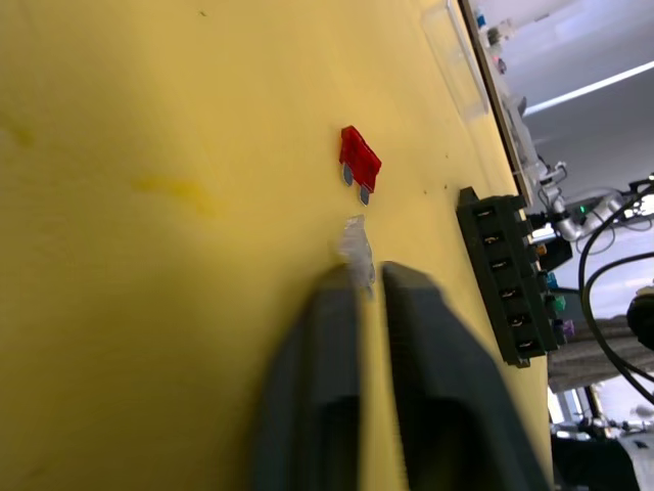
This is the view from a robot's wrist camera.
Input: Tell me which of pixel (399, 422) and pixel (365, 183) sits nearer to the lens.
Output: pixel (399, 422)
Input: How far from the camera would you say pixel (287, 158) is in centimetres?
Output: 9.8
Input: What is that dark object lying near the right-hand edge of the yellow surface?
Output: A black slotted fuse box
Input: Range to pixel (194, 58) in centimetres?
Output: 8.1
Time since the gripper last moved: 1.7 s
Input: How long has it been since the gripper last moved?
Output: 1.7 s
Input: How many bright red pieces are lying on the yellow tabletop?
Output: One
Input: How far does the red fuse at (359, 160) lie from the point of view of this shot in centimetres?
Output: 12.5
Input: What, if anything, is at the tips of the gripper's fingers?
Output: A small pale, translucent piece that looks like a blade fuse is at the fingertips.
